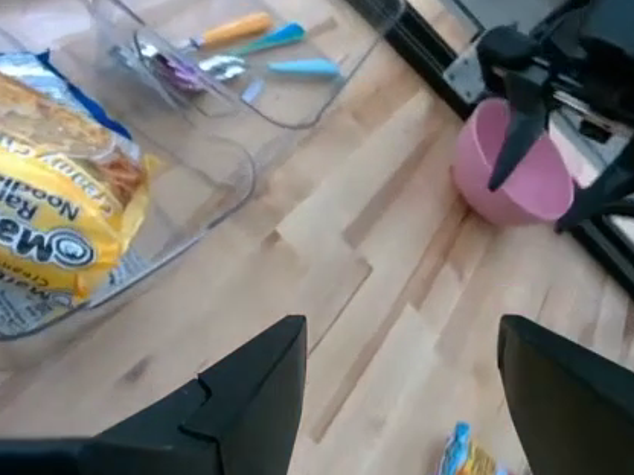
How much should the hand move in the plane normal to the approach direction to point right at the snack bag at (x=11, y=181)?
17.0 centimetres left, 0.8 centimetres up.
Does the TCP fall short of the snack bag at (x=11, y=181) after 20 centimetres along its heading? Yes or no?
No.
